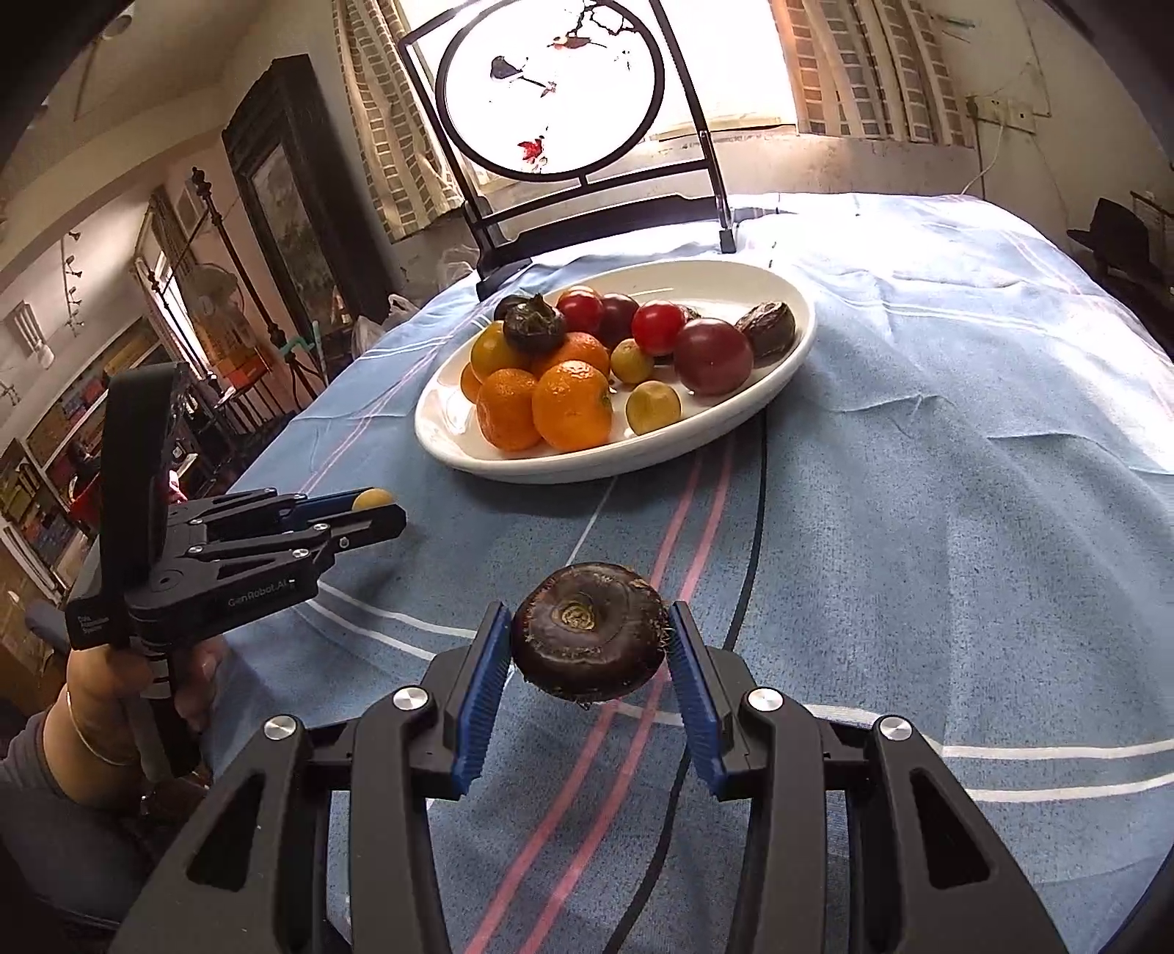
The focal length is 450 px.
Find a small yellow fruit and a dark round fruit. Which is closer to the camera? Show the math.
Small yellow fruit: at (654, 405), depth ≈ 20.0 cm
Dark round fruit: at (588, 637), depth ≈ 11.0 cm
Comparison: 11.0 < 20.0
Closer: dark round fruit
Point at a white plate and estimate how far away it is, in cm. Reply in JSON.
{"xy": [715, 286], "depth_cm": 30.0}
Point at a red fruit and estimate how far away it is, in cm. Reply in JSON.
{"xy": [658, 323], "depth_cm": 22.7}
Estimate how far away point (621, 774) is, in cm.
11.5
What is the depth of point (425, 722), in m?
0.072
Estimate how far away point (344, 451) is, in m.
0.359
